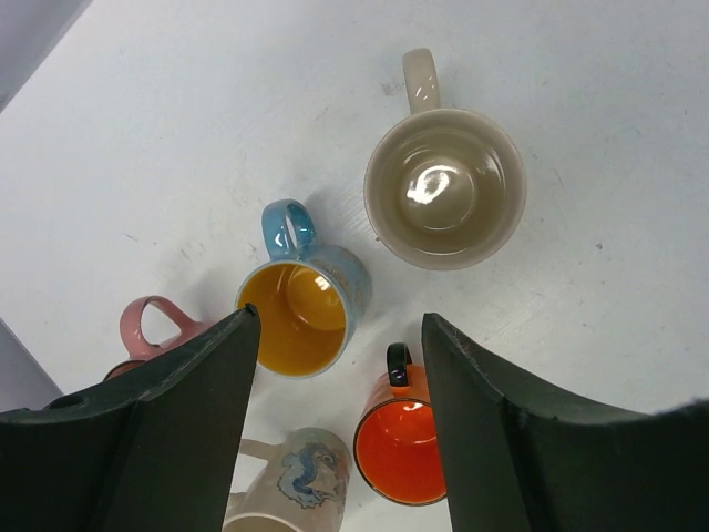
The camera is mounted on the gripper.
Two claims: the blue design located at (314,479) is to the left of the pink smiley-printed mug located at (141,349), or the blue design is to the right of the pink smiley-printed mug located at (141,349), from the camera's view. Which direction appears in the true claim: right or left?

Right

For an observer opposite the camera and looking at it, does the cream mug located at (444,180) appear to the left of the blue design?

Yes

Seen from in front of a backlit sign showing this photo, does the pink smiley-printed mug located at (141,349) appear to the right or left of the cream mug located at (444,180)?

Left

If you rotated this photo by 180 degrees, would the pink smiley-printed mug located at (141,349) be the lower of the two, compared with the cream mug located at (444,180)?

No

